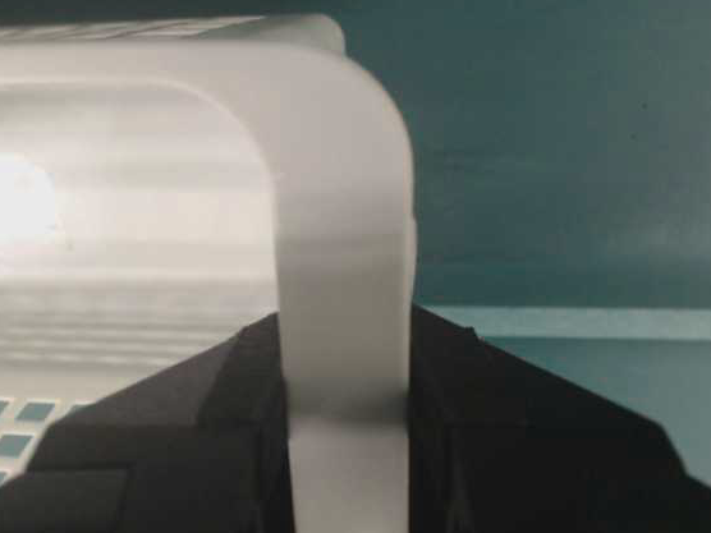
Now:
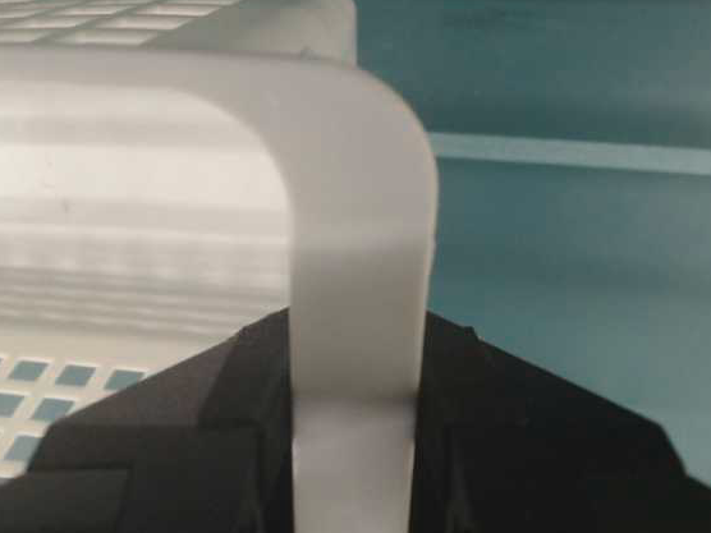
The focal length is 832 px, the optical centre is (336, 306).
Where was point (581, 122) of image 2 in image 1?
[569, 285]
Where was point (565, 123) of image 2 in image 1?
[549, 287]
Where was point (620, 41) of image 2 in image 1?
[614, 180]
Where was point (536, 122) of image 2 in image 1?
[509, 288]
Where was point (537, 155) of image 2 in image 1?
[515, 328]
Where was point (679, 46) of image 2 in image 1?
[697, 182]
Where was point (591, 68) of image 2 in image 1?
[577, 217]
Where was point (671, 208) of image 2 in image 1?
[703, 385]
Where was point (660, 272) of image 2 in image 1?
[695, 463]
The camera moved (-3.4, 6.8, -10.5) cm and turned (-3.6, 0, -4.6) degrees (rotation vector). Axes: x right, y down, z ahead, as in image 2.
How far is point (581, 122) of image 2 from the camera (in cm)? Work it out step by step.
Match in image 1: (569, 285)
Lens distortion: small
Corrected for the turn = (569, 285) rotated by (3.6, 0, 4.6) degrees = (573, 251)
Shift in y = 251 − 122 = 129 px
Pixels from centre = 251 − 306 = -55 px
Depth = (focal length × move down − pixels from centre × move ahead) / shift = (832 × 6.8 − (-55) × (-10.5)) / 129 = (5657.6 − 577.5) / 129 = 5080.1 / 129 = 39.4 cm
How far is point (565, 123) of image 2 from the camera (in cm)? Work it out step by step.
Match in image 1: (549, 287)
Lens distortion: small
Corrected for the turn = (549, 287) rotated by (3.6, 0, 4.6) degrees = (553, 252)
Shift in y = 252 − 123 = 129 px
Pixels from centre = 252 − 306 = -54 px
Depth = (focal length × move down − pixels from centre × move ahead) / shift = (832 × 6.8 − (-54) × (-10.5)) / 129 = (5657.6 − 567) / 129 = 5090.6 / 129 = 39.5 cm
